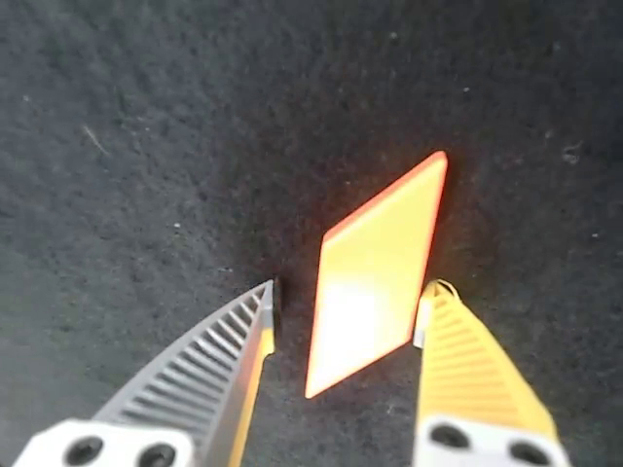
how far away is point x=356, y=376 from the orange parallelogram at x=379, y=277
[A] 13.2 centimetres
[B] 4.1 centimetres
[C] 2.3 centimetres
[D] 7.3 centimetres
[B] 4.1 centimetres
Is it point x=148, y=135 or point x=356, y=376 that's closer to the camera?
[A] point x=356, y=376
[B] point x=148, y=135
[B] point x=148, y=135
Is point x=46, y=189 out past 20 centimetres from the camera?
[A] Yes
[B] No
[B] No
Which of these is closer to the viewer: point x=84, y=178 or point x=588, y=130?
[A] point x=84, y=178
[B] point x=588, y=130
[B] point x=588, y=130
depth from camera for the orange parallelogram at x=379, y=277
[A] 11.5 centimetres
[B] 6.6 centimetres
[A] 11.5 centimetres
